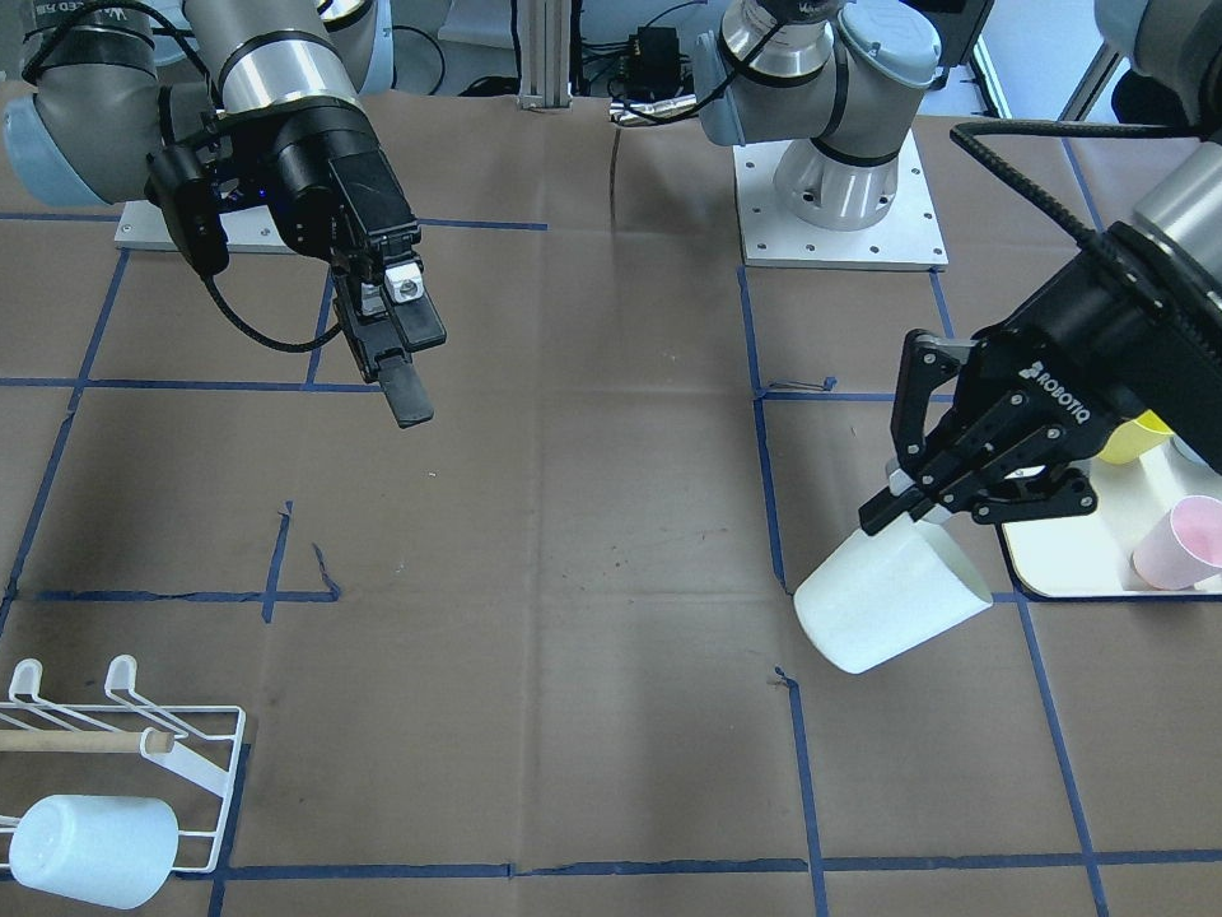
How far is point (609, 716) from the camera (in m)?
0.800
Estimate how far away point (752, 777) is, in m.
0.778
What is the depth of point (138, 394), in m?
0.948
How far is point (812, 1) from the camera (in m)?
0.820
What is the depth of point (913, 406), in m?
0.432
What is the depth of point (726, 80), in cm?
91.0
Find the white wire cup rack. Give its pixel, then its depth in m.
(10, 759), 0.753 m
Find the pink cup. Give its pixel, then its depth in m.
(1202, 538), 0.873 m
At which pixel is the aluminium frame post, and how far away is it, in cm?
(544, 26), 109.0 cm
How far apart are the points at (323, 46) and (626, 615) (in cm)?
54.1
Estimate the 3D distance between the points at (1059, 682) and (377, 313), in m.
0.707
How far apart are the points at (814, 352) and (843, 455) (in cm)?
13.9
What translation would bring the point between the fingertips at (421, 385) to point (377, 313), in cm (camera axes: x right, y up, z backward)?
-3.2, 4.4, -2.7
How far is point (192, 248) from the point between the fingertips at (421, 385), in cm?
15.9
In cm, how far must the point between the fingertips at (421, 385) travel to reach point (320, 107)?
17.1
